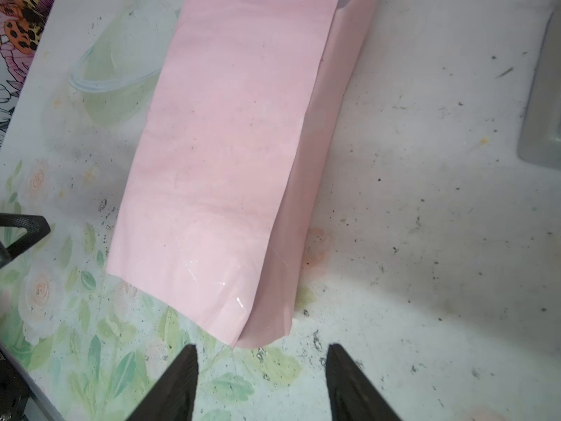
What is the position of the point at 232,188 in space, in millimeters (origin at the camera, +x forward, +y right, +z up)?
(148, -31, 12)

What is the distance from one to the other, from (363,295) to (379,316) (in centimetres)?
1.8

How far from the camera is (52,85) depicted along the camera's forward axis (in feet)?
1.350

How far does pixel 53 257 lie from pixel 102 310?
0.443ft

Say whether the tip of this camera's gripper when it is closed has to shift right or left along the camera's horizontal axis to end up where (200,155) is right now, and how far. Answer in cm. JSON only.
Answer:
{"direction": "left", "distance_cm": 4.8}

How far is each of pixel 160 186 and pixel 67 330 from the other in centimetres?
27.8

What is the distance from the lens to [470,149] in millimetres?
187

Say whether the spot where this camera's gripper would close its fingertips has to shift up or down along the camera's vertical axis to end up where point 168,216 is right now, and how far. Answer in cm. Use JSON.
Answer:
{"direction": "up", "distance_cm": 5.1}

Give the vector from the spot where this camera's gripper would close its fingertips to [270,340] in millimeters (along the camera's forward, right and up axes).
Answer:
(62, 1, -26)

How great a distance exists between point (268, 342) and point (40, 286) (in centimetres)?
38.6

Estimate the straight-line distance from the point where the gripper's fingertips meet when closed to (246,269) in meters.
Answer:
0.049

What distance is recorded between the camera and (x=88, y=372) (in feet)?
0.846

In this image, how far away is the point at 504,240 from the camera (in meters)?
0.170

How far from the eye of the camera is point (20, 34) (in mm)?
480

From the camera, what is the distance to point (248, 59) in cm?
16.7

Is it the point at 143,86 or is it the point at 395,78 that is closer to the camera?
the point at 395,78

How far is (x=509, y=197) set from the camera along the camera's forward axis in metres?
0.174

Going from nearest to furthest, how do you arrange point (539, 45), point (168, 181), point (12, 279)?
1. point (168, 181)
2. point (539, 45)
3. point (12, 279)

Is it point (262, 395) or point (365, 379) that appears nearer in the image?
point (365, 379)

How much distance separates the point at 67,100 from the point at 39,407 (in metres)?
0.436

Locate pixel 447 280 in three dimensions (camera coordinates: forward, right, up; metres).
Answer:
(0.174, 0.117, -0.046)

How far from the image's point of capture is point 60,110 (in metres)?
0.387

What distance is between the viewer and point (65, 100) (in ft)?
1.269

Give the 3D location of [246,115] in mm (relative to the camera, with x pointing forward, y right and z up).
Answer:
(159, -24, 59)

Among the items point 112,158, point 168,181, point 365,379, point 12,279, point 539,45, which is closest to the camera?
point 365,379

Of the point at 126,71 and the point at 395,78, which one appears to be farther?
the point at 126,71

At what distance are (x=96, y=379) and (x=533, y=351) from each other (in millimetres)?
400
